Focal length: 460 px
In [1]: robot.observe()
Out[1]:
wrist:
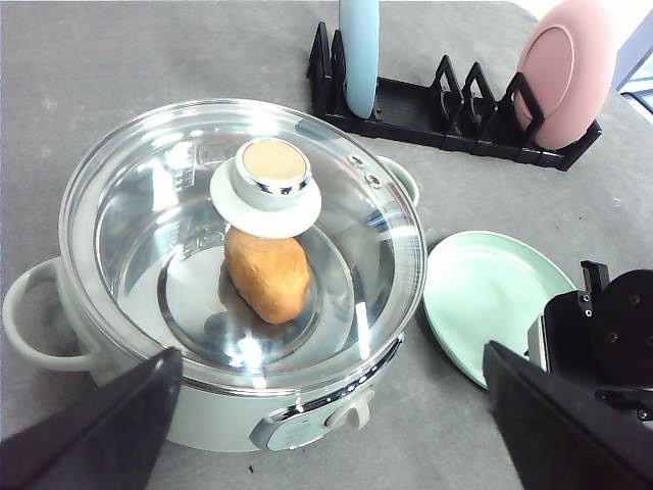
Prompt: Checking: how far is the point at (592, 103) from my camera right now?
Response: 58.2 cm

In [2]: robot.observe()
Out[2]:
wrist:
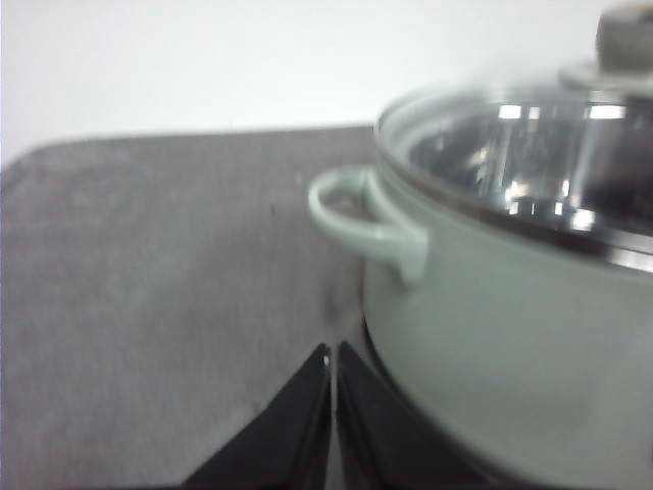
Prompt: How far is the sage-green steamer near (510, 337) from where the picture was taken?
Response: 16.6 cm

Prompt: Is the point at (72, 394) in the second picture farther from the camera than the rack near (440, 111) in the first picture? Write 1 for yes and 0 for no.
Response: 0

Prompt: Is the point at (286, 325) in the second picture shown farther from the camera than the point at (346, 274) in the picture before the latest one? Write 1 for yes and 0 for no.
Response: 0

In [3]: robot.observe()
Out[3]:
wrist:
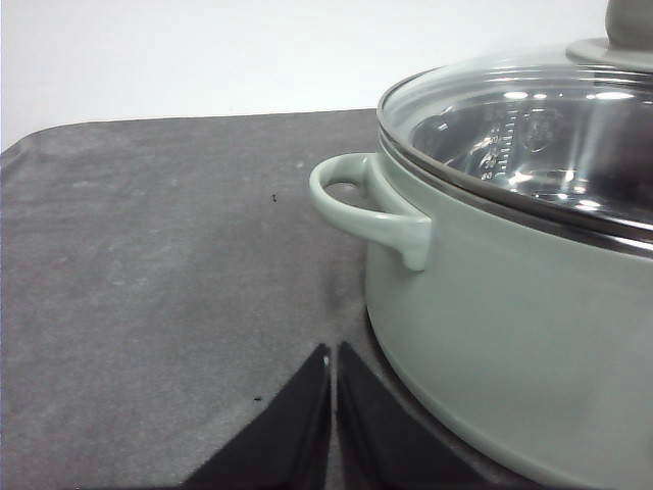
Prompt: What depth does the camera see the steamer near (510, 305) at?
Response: 16.2 cm

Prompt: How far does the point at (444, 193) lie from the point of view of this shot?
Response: 17.0 cm

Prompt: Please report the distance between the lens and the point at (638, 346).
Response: 14.3 cm

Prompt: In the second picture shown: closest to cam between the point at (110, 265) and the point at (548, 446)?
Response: the point at (548, 446)

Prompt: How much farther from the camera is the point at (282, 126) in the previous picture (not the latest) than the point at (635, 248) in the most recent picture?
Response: 60.0 cm

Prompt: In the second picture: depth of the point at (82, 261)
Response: 40.5 cm

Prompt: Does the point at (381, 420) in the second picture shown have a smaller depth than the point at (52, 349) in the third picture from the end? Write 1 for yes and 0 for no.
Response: 1

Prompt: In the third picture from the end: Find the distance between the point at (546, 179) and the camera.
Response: 69.8 cm

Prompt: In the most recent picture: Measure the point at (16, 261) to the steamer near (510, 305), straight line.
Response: 39.7 cm

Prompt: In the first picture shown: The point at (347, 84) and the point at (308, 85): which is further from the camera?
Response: the point at (308, 85)

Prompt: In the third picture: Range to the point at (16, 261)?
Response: 38.6 cm

